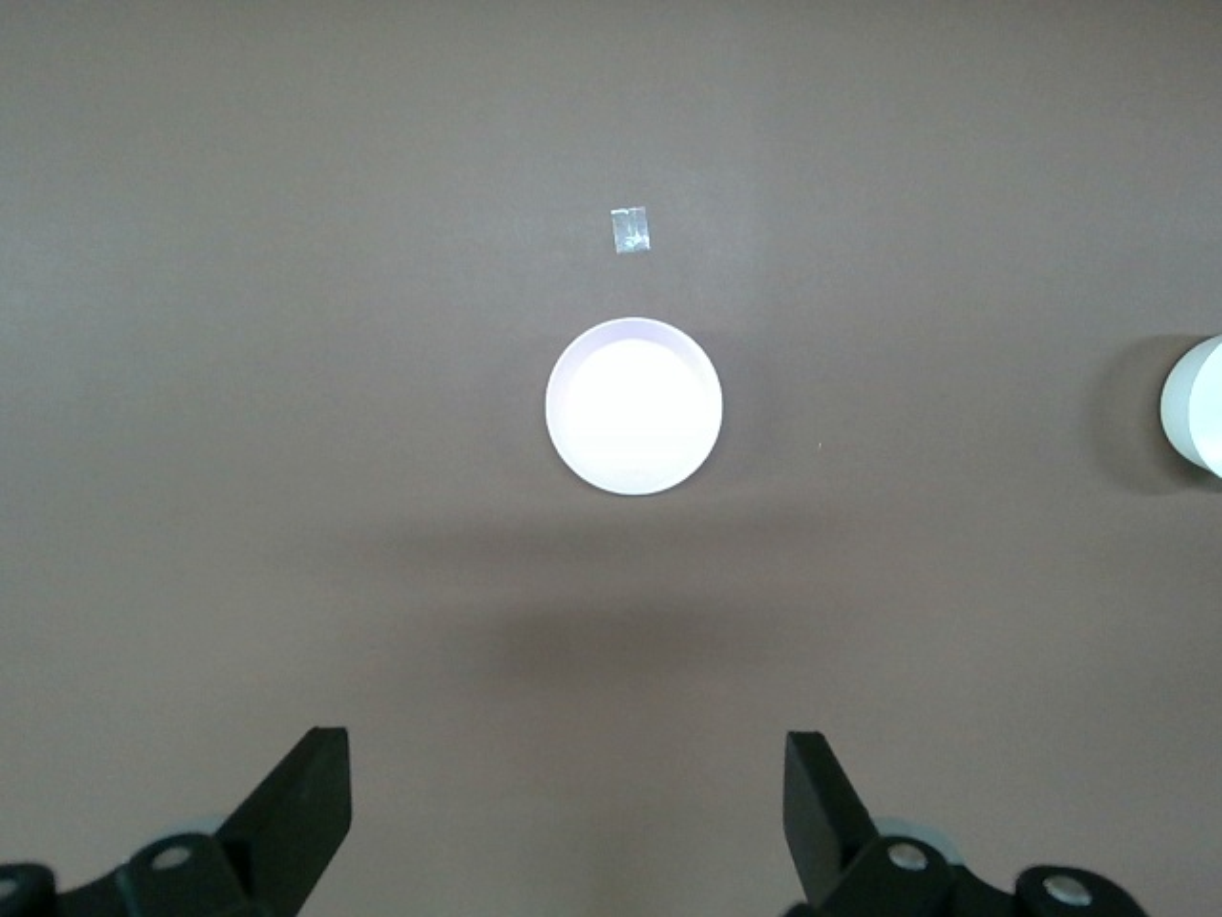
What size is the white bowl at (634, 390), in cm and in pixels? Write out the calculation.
Real size ~ 12.3 cm
Edge pixels: (633, 318), (633, 493)
Apparent size = 493 - 318 = 175 px
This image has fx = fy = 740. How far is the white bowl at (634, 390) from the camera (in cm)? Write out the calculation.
Depth = focal length * real size / apparent size = 740 * 12.3 / 175 = 52.0 cm
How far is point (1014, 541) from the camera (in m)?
0.556
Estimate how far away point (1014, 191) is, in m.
0.520
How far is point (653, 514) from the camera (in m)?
0.554
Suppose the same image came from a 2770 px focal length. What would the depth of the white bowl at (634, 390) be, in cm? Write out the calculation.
Depth = focal length * real size / apparent size = 2770 * 12.3 / 175 = 194.7 cm
